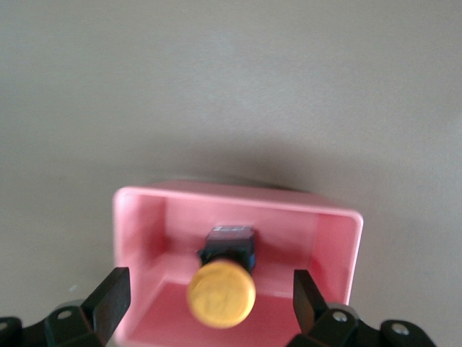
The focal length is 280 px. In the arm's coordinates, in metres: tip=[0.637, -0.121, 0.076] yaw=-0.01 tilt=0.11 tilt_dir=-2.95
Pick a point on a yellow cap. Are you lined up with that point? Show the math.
Yellow cap: pixel (221, 293)
Where the gripper would land: (214, 276)
Offset right in the picture ≈ 0.005 m
Offset up in the picture ≈ -0.009 m
Picture right, in the arm's axes = (cos(yaw), sin(yaw)) = (cos(-0.01), sin(-0.01)) = (1.000, -0.010)
Picture up, in the arm's axes = (-sin(yaw), cos(yaw)) = (0.010, 1.000)
Move = offset right × picture right + offset up × picture up = 0.005 × (1.000, -0.010) + (-0.009) × (0.010, 1.000) = (0.005, -0.009) m
Goal = tip + move = (0.637, -0.121) + (0.005, -0.009) = (0.642, -0.130) m
Length of the move = √(0.005² + (-0.009)²) = 0.010 m
Lined up (within 0.02 m)? 0.010 < 0.02, so yes
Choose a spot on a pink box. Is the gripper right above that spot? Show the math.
Pink box: pixel (164, 220)
Where the gripper would land: (214, 276)
Offset right in the picture ≈ -0.054 m
Offset up in the picture ≈ 0.010 m
Picture right, in the arm's axes = (cos(yaw), sin(yaw)) = (cos(-0.01), sin(-0.01)) = (1.000, -0.010)
Picture up, in the arm's axes = (-sin(yaw), cos(yaw)) = (0.010, 1.000)
Move = offset right × picture right + offset up × picture up = -0.054 × (1.000, -0.010) + 0.010 × (0.010, 1.000) = (-0.054, 0.011) m
Goal = tip + move = (0.637, -0.121) + (-0.054, 0.011) = (0.583, -0.110) m
Length of the move = √((-0.054)² + 0.011²) = 0.055 m
Lined up (within 0.02 m)? 0.055 ≥ 0.02, so no
